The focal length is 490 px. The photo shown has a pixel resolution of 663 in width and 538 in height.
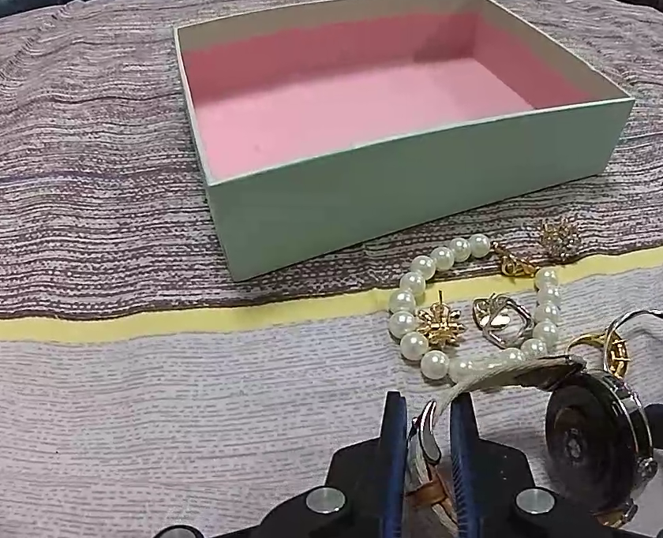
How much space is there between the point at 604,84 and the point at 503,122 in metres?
0.086

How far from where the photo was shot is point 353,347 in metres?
0.166

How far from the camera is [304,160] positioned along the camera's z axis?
0.508ft

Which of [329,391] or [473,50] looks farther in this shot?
[473,50]

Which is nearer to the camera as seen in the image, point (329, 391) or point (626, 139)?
point (329, 391)

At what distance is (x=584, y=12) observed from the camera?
0.401 metres

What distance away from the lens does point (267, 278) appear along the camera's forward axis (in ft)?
0.614

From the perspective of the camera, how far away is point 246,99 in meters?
0.269

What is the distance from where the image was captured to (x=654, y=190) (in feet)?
0.731

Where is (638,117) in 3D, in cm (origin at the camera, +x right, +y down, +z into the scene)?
(20.0, -10.6, 26.6)

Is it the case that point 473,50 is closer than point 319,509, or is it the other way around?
point 319,509

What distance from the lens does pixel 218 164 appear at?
0.231 m

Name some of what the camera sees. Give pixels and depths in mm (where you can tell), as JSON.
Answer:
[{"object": "pearl bracelet", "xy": [474, 309]}, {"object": "yellow band", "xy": [112, 326]}, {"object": "wristwatch", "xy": [597, 443], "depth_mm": 98}, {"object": "pale green box", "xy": [419, 183], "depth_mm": 183}]

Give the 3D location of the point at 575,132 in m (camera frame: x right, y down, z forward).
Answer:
(0.108, -0.063, 0.193)

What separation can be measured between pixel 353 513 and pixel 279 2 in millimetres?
398

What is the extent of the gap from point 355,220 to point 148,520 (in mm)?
128

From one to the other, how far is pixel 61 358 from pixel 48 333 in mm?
14

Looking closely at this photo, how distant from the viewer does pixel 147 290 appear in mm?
180
